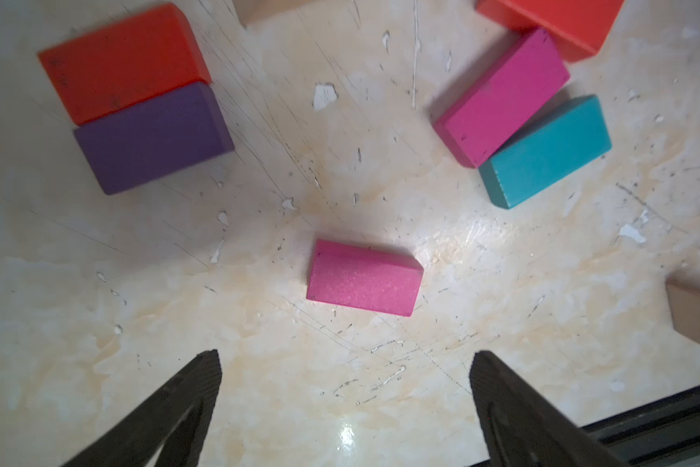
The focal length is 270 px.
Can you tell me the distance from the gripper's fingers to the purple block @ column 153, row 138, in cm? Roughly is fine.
12
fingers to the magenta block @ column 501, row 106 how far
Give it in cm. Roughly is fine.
13
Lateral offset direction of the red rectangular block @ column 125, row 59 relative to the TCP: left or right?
left
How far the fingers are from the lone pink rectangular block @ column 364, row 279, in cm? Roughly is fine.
5
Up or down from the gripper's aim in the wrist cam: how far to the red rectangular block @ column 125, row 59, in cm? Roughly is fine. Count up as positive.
9
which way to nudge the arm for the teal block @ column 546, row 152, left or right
right
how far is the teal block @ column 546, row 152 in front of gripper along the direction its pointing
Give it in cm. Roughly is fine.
8
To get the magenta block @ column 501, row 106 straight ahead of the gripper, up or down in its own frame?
up
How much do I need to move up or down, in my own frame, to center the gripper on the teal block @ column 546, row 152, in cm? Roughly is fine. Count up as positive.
5
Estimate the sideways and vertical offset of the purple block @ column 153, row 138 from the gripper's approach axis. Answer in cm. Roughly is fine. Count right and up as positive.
-8, 6
